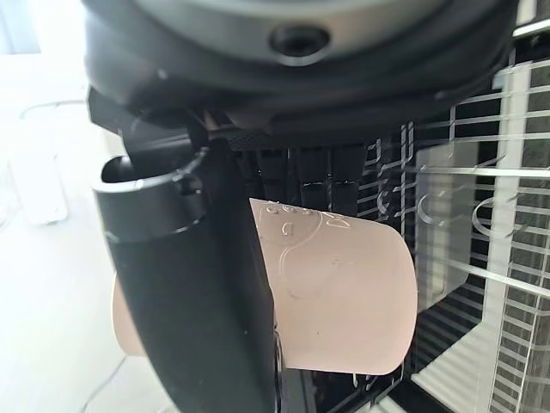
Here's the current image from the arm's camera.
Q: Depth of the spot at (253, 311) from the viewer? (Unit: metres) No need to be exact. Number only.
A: 0.07
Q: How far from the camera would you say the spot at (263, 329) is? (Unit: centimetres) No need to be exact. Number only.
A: 8
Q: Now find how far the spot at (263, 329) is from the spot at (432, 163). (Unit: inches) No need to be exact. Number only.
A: 17
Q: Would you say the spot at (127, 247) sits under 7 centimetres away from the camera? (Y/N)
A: Y
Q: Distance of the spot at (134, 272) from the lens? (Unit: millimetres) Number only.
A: 57
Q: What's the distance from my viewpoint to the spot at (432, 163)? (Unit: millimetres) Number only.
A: 402
